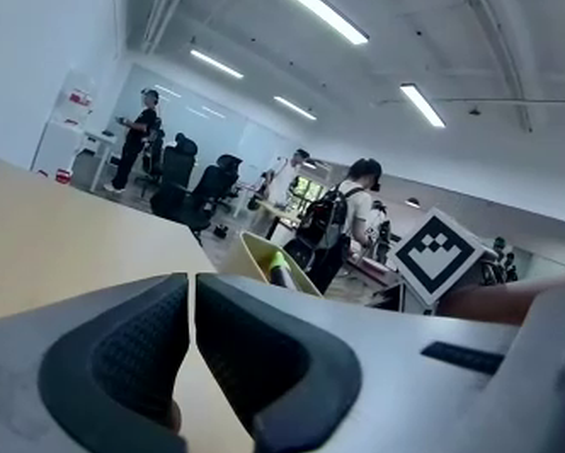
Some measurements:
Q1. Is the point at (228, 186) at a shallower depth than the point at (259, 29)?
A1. Yes

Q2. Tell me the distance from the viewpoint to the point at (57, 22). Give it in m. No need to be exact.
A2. 0.7

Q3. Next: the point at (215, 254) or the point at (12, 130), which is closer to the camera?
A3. point at (12, 130)

